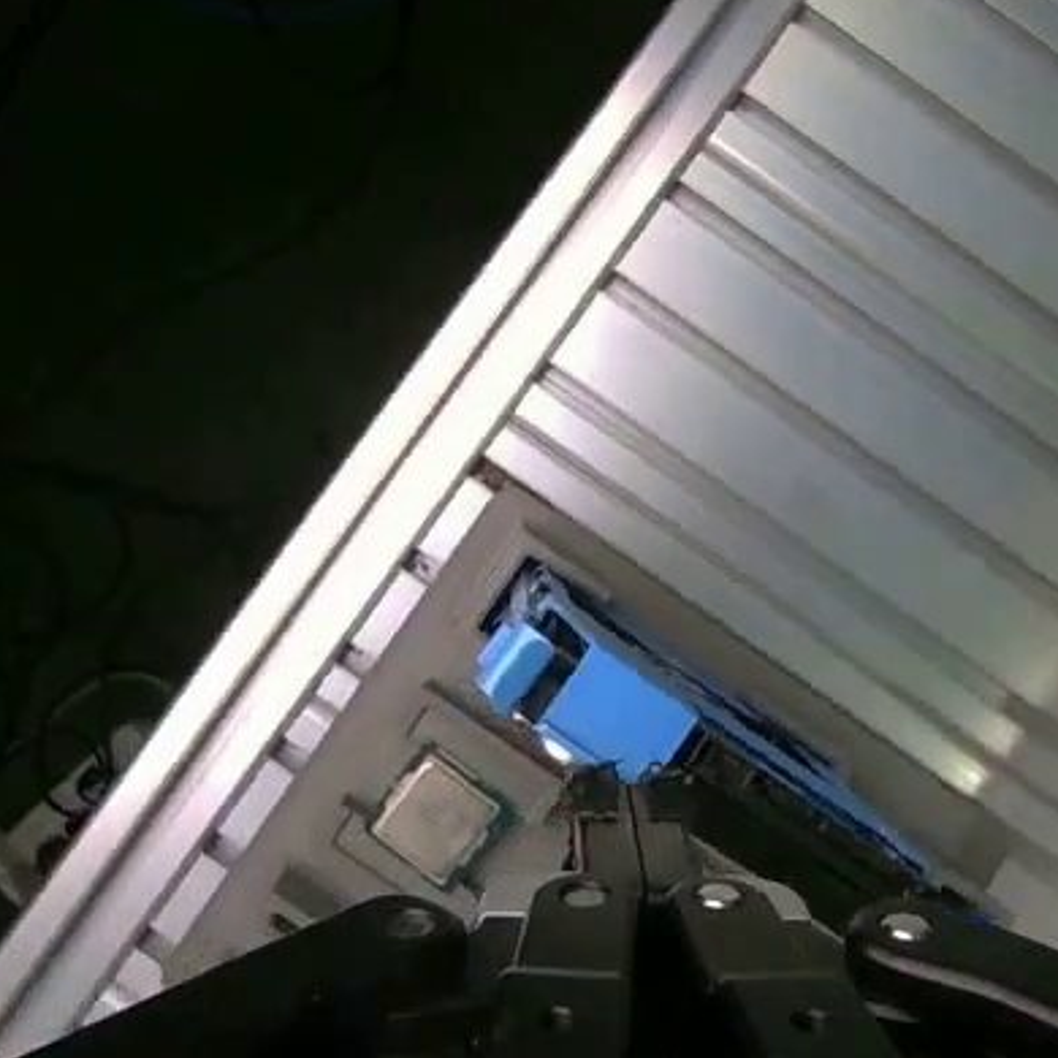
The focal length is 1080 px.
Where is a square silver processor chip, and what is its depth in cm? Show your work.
Position in the image: (438, 820)
Endpoints: (394, 785), (477, 851)
Apparent span = sqrt((477 - 394)^2 + (851 - 785)^2) = 106 px
Actual span: about 3.5 cm
Distance from the camera = focal length * actual span / apparent span = 1080 * 3.5 / 106 = 35.7 cm
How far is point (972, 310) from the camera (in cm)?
37.9
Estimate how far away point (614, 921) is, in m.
0.107
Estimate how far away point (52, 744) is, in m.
1.170
